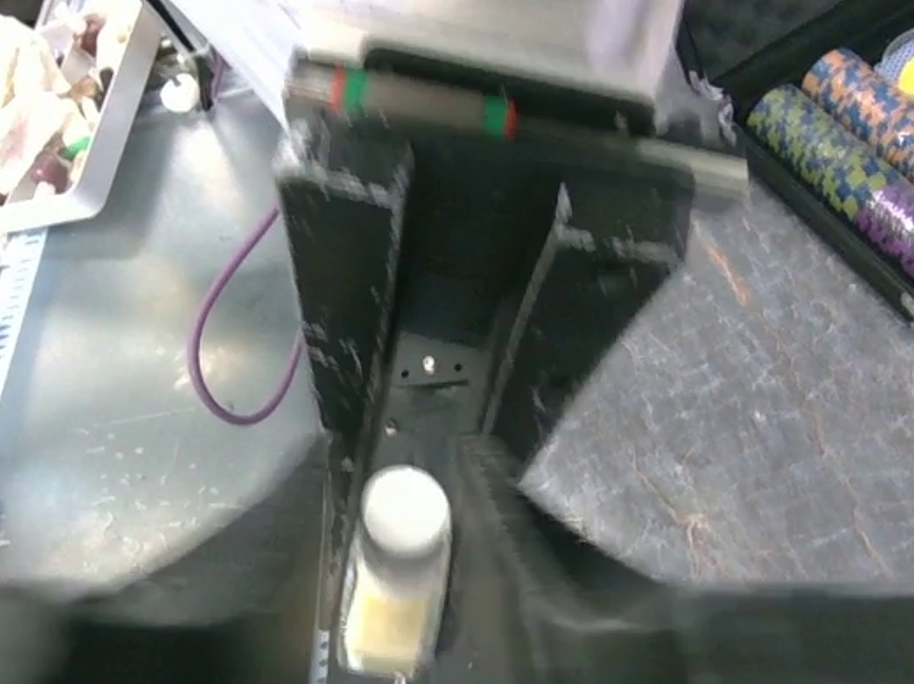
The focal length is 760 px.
The small white bottle at <402, 535>: nearer than 0.035 metres to the end effector's fingertips? Return JSON.
Answer: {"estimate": true}
